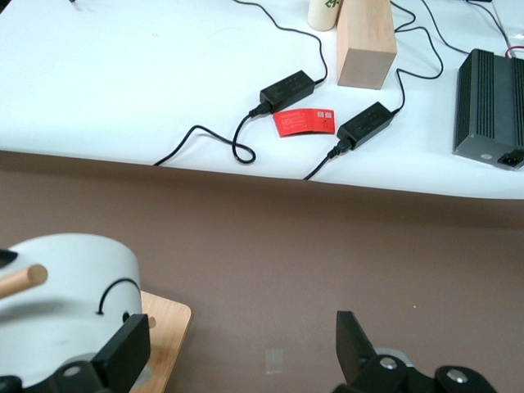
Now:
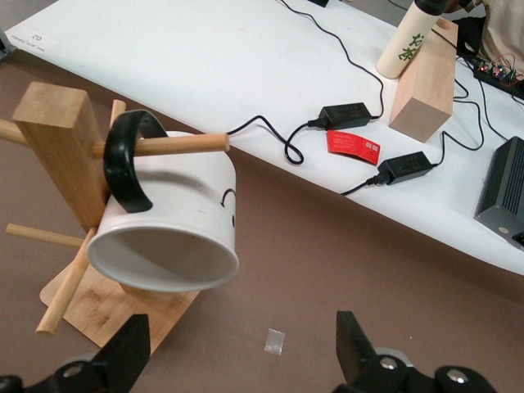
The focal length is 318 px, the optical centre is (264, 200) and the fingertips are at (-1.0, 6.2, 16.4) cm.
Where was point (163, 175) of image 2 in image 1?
[13, 312]
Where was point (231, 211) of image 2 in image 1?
[118, 310]
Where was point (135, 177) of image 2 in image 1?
out of view
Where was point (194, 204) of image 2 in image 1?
[53, 336]
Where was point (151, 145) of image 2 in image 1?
out of view
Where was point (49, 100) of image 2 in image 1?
out of view
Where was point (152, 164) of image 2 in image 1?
[1, 303]
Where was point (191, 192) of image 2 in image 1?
[48, 321]
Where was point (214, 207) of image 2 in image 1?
[85, 324]
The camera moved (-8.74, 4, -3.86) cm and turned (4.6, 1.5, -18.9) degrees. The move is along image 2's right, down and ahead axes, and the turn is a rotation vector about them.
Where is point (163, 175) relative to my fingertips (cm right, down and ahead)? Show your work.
Match in image 1: (13, 312)
Lens distortion: small
With the camera's turn undone = (13, 312) rotated by (-4.6, -1.5, 18.9) degrees = (-35, 250)
Shift in x = -35 − 163 = -198 px
Pixels from centre = -35 − 264 = -299 px
Depth = (focal length × move right − pixels from centre × move ahead) ÷ shift = (318 × (-8.74) − (-299) × (-3.86)) ÷ (-198) = (-2779.32 − 1154.14) ÷ (-198) = -3933.46 ÷ (-198) = 19.9 cm
Right of the camera = (x − centre x) × depth ÷ focal length = (163 − 264) × 19.9 ÷ 318 = -6.3 cm
Down from the camera = (y − centre y) × depth ÷ focal length = (175 − 200) × 19.9 ÷ 318 = -1.6 cm
From the fingertips = (right, down, depth) − fingertips = (-6.3, -1.6, 19.9) − (-1.0, 6.2, 16.4) = (-5.3, -7.8, 3.5) cm
Is that point where the fingertips would close? no
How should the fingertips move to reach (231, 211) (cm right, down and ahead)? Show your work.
Match in image 1: (118, 310)
Lens distortion: small
With the camera's turn undone = (118, 310) rotated by (-4.6, -1.5, 18.9) degrees = (71, 283)
Shift in x = 71 − 231 = -160 px
Pixels from centre = 71 − 264 = -193 px
Depth = (focal length × move right − pixels from centre × move ahead) ÷ shift = (318 × (-8.74) − (-193) × (-3.86)) ÷ (-160) = (-2779.32 − 744.98) ÷ (-160) = -3524.3 ÷ (-160) = 22.0 cm
Right of the camera = (x − centre x) × depth ÷ focal length = (231 − 264) × 22.0 ÷ 318 = -2.3 cm
Down from the camera = (y − centre y) × depth ÷ focal length = (211 − 200) × 22.0 ÷ 318 = 0.8 cm
From the fingertips = (right, down, depth) − fingertips = (-2.3, 0.8, 22.0) − (-1.0, 6.2, 16.4) = (-1.3, -5.4, 5.6) cm
Is that point where the fingertips would close? no
